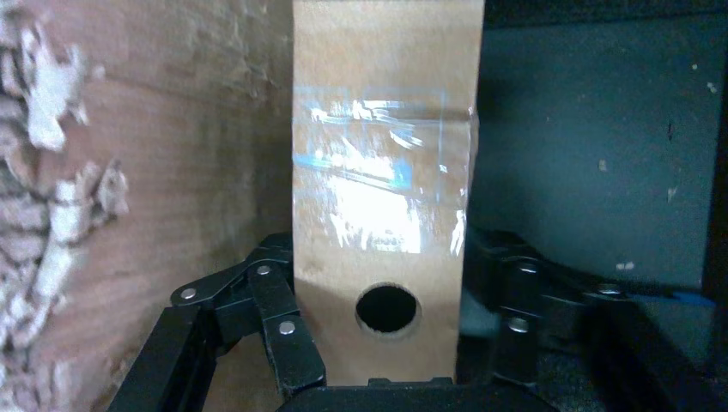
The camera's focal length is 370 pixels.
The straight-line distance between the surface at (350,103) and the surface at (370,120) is 8mm.
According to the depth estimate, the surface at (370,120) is 116mm from the camera.
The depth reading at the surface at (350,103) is 116mm.
